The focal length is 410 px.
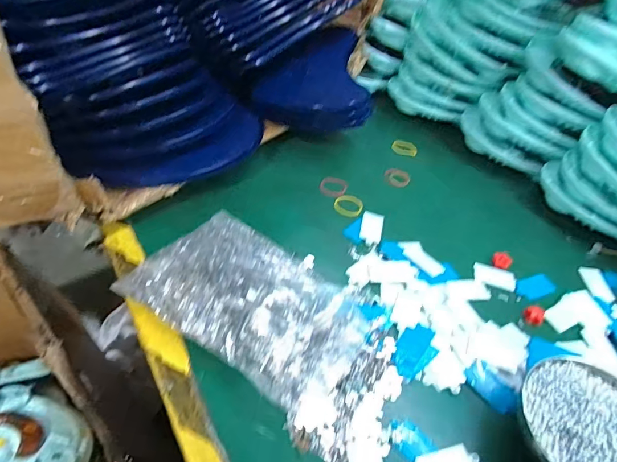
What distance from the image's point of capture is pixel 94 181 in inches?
20.20

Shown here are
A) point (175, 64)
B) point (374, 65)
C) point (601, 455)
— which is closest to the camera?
point (601, 455)

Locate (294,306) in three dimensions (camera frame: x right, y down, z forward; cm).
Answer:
(-1.7, 8.9, 48.4)

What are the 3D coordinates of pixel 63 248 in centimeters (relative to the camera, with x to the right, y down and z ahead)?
(-74.9, 5.3, 126.3)

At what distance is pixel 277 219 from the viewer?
632mm

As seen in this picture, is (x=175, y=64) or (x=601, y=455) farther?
(x=175, y=64)

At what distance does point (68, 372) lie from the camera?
25.87 inches

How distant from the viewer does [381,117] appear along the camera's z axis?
0.912 m

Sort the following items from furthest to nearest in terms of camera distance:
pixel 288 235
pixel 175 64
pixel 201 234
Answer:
pixel 175 64 → pixel 288 235 → pixel 201 234

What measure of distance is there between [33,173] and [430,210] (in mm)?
700

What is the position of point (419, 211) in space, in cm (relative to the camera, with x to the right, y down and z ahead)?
(23.9, -4.1, 88.8)

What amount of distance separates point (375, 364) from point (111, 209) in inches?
15.24

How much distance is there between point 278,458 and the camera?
408mm

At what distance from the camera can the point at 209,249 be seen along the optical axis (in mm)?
515

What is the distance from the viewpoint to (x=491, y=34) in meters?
0.711

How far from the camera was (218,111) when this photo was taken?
0.666 metres

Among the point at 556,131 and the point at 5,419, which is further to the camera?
the point at 5,419

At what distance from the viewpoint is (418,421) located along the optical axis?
1.477 feet

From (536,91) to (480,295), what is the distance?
1.182 feet

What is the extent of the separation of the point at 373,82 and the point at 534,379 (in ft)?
2.104

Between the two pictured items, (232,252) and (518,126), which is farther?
(518,126)

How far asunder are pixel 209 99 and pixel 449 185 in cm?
50.1

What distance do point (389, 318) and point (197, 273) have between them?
0.248 metres
